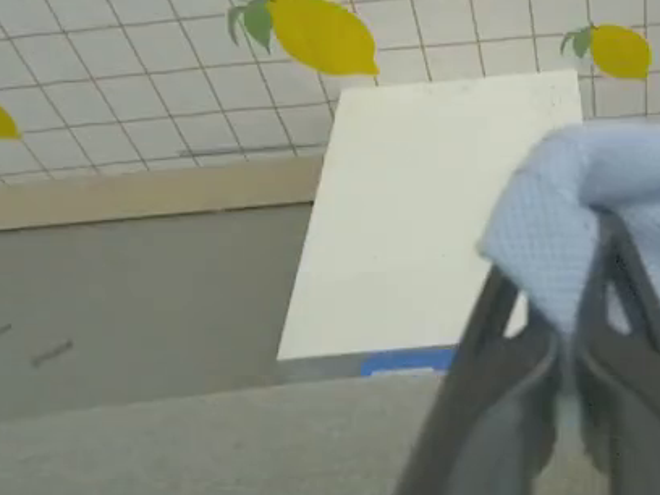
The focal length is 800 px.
(1) which of the spot at (x=466, y=34) and the spot at (x=343, y=419) does the camera see from farther away
Solution: the spot at (x=466, y=34)
(2) Report the depth value at the spot at (x=49, y=160). (in cm) A rough figure will do.
Solution: 87 cm
(3) Checking: how far is the spot at (x=49, y=160) from the spot at (x=36, y=445)? (in cm) A rough figure will do.
Solution: 61 cm
(4) Camera-to-spot at (x=432, y=194) range? (in cm) A rough figure will do.
Solution: 63 cm
(5) what's the real distance the spot at (x=466, y=34) to the spot at (x=325, y=94)
(in cm) A rough figure will do.
Solution: 15 cm
(6) What's the range from the camera to the spot at (x=36, y=445)? (in cm) A rough figure will do.
Solution: 31 cm
(7) Along the viewing direction, how far away is the spot at (x=15, y=261)? (in cm) A rough figure will do.
Solution: 94 cm
